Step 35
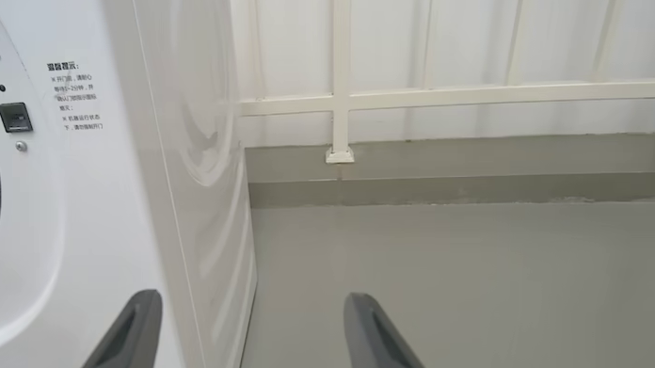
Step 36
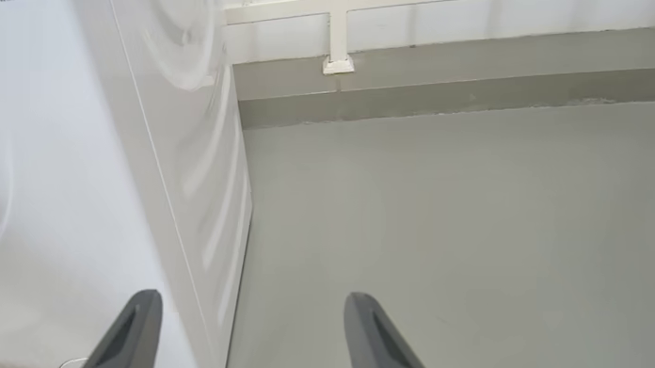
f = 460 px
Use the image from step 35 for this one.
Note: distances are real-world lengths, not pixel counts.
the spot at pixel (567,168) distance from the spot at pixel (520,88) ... 20.0 cm.
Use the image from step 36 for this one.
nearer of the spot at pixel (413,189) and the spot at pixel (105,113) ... The spot at pixel (105,113).
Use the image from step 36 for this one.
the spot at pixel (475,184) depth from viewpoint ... 83.2 cm.
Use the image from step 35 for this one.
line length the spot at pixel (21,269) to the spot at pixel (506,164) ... 102.9 cm.
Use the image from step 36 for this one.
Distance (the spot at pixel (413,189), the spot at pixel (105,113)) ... 62.7 cm.
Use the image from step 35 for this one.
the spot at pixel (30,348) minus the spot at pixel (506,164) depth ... -75.5 cm.
